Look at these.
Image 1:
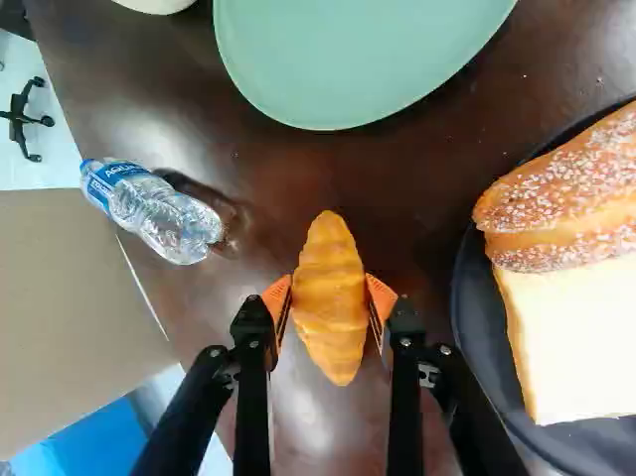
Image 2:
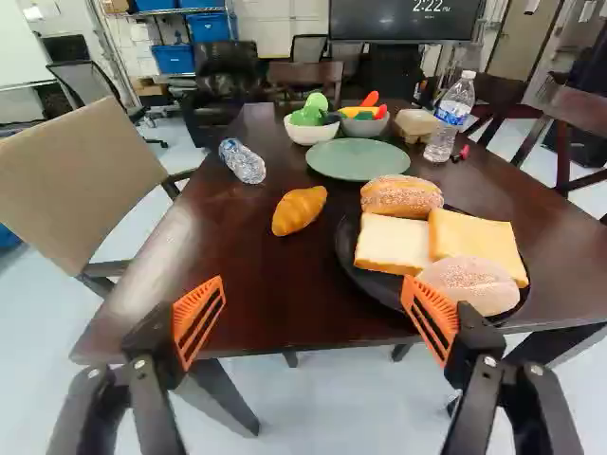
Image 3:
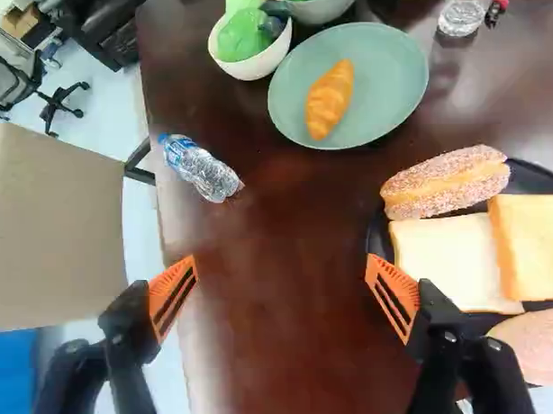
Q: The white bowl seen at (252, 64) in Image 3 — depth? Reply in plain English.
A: From the lens, the white bowl seen at (252, 64) in Image 3 is about 39.5 centimeters away.
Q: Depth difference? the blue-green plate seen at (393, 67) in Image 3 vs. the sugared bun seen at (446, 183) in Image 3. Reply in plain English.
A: Along the optical axis, the blue-green plate seen at (393, 67) in Image 3 lies beyond the sugared bun seen at (446, 183) in Image 3 by 13.1 centimeters.
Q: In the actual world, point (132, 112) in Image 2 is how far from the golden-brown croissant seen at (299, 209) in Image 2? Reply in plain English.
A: The straight-line distance between point (132, 112) in Image 2 and the golden-brown croissant seen at (299, 209) in Image 2 is 288.5 centimeters.
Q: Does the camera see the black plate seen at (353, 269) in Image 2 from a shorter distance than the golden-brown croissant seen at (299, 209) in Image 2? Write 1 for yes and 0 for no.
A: 1
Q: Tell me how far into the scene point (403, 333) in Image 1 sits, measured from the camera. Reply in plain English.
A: The camera sees point (403, 333) in Image 1 at a depth of 12.3 centimeters.
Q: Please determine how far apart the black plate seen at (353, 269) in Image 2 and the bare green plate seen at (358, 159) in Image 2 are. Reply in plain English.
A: The distance from the black plate seen at (353, 269) in Image 2 to the bare green plate seen at (358, 159) in Image 2 is 36.3 centimeters.
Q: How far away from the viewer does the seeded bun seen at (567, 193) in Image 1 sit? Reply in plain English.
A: The scene depth at the seeded bun seen at (567, 193) in Image 1 is 9.9 centimeters.
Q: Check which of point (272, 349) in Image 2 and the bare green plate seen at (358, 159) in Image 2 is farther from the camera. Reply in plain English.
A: As for point (272, 349) in Image 2 and the bare green plate seen at (358, 159) in Image 2, the farther away is the bare green plate seen at (358, 159) in Image 2.
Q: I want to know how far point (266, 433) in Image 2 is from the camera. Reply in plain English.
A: The z-distance from the camera to point (266, 433) in Image 2 is 70.8 centimeters.
